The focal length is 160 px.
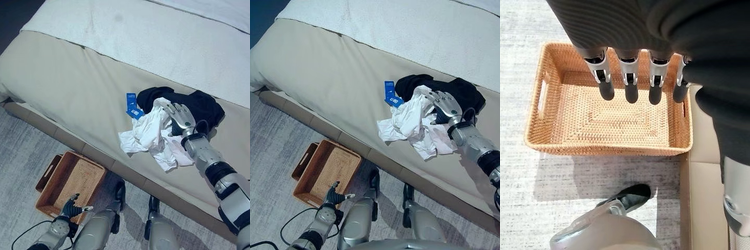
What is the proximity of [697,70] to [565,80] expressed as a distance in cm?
53.5

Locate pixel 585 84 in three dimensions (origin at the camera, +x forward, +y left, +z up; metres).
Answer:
(0.539, 0.123, 0.128)

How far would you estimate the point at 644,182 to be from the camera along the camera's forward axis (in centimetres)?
56.0

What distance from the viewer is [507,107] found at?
637 millimetres

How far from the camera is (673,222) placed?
52.1 centimetres

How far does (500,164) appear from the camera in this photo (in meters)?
0.57

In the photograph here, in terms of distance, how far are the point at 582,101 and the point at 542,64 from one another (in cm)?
13.7

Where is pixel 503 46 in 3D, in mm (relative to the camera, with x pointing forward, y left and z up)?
(715, 486, 313)

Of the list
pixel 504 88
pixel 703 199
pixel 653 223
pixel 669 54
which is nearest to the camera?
pixel 669 54

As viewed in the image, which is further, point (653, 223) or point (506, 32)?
point (506, 32)

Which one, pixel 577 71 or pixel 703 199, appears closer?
pixel 703 199

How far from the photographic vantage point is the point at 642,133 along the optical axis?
0.50 metres

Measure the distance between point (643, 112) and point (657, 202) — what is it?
0.32 metres

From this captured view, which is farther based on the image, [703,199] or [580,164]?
[580,164]

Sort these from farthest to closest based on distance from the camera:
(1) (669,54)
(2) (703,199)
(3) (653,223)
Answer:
(3) (653,223)
(2) (703,199)
(1) (669,54)

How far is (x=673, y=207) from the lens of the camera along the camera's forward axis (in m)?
0.54

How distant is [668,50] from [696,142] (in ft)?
1.12

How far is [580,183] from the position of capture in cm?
55.7

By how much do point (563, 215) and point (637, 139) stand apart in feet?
1.12

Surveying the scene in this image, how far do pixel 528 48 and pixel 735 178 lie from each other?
2.796 ft

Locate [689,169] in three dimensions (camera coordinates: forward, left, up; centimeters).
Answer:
(38.3, -16.1, -11.2)

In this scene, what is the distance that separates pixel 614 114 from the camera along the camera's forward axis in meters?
0.51

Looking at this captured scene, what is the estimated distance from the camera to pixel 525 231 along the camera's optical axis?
20.16 inches
